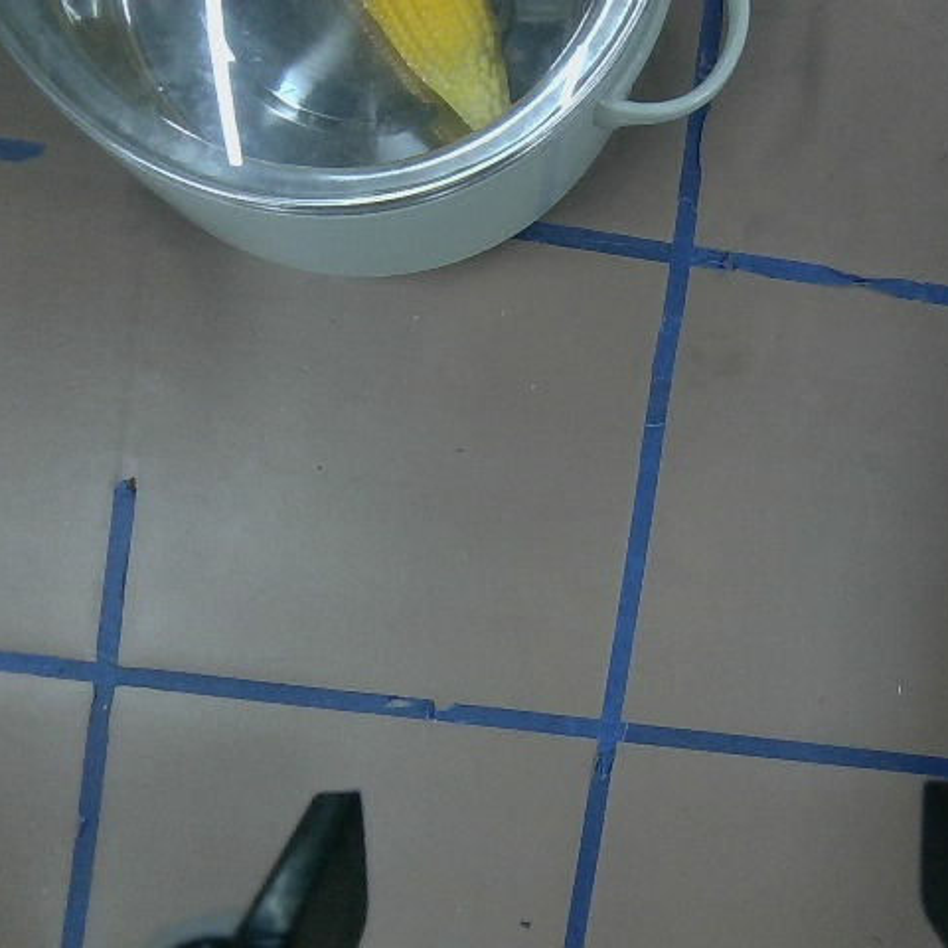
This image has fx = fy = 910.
[request] Is the corn at pixel (443, 40) less than 70 cm from where the fingers end?
a. Yes
b. No
[reply] a. Yes
